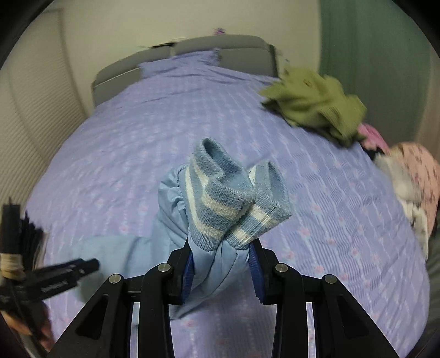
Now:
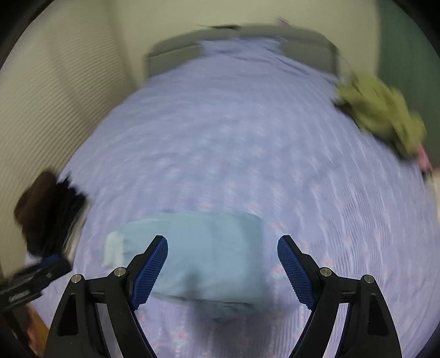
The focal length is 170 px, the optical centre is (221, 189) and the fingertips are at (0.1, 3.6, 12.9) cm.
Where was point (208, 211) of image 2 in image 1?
[128, 232]
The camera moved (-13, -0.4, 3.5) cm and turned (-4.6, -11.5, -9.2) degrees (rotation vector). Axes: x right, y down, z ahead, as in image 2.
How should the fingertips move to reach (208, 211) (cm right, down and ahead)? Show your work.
Match in image 1: (128, 232)
Lens distortion: too large to triangulate
Depth: about 34.2 cm
Right of the camera = (x - centre x) * depth / focal length = (208 - 221) * 34.2 / 170 = -2.6 cm
Down from the camera = (y - centre y) * depth / focal length = (211 - 189) * 34.2 / 170 = 4.4 cm
Offset = (right, down, depth) - fingertips = (-2.6, 4.4, 34.2) - (0.1, 3.6, 12.9) = (-2.7, 0.8, 21.3) cm
Between the fingers? no
